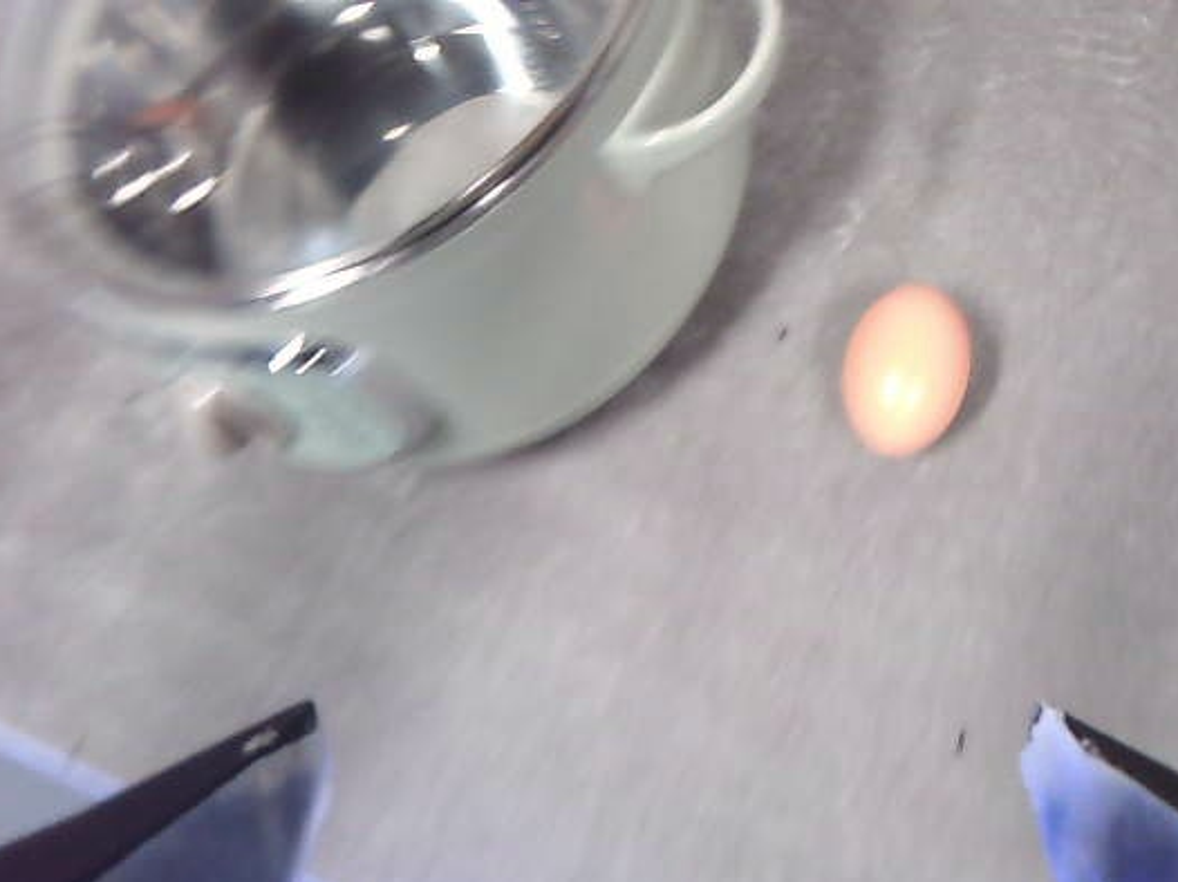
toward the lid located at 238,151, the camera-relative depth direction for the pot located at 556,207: farther
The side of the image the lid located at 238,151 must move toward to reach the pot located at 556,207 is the right.
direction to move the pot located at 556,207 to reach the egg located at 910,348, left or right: right
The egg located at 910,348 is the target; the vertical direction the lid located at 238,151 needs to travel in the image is down.
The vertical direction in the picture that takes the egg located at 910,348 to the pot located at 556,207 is up.
